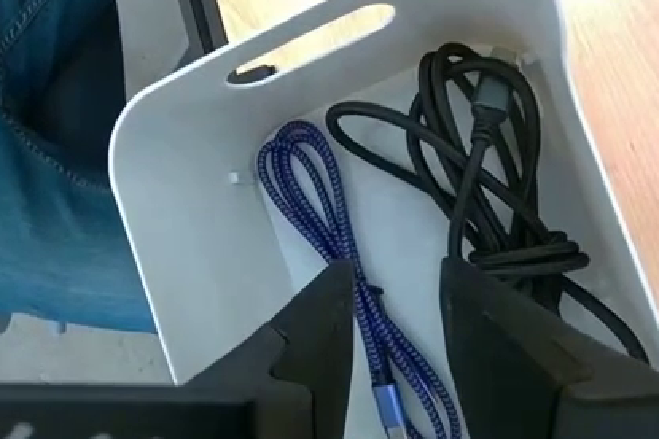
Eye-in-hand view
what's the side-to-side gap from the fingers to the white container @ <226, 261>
Left: 55 mm

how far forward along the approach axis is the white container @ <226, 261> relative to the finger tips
75 mm

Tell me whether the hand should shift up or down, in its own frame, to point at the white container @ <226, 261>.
Down

